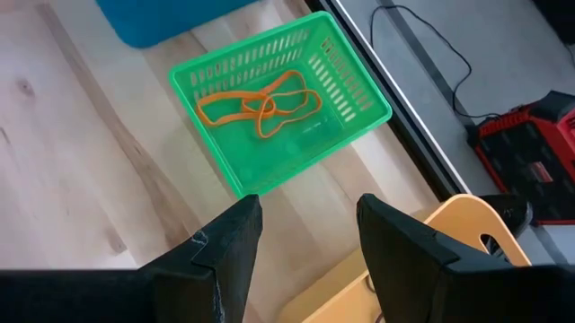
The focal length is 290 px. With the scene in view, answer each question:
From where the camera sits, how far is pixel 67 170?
0.23m

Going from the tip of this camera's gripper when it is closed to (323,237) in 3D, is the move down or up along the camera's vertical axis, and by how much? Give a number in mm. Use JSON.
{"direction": "down", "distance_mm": 54}

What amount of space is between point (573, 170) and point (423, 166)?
121.2cm

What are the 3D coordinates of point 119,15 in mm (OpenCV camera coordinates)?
(-125, -107, 218)

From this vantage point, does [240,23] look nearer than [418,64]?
Yes

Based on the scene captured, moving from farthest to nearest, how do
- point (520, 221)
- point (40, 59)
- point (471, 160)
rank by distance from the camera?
point (471, 160), point (520, 221), point (40, 59)

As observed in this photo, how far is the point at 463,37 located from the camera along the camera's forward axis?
160.4cm

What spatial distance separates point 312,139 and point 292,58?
8.4 cm

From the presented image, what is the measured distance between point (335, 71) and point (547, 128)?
1245 mm

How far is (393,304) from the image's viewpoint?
0.262 ft

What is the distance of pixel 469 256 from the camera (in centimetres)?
6.4

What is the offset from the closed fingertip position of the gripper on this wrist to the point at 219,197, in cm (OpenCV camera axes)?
(-6.8, 1.5, 14.3)

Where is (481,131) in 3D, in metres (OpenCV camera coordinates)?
(0.905, -0.125, 1.346)

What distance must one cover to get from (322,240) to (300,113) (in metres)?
0.12

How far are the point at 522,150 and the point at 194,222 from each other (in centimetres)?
143.8

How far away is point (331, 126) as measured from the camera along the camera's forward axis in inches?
11.51

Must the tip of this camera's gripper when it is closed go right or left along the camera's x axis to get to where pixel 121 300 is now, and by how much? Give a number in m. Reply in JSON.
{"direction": "left", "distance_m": 0.030}

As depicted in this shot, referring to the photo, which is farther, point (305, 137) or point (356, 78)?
point (305, 137)

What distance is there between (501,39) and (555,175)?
0.96 meters

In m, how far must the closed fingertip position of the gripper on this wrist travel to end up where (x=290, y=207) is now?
0.16

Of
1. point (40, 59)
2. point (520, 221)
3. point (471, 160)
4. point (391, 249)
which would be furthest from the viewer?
point (471, 160)

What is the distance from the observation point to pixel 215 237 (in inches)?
2.81

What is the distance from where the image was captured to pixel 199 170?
253 mm

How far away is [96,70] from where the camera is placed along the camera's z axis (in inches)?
9.86

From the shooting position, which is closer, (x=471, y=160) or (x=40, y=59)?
(x=40, y=59)

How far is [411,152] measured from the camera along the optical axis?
1.015 ft

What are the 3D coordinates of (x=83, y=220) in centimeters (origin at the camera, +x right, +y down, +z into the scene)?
(-15.5, 4.7, 22.2)
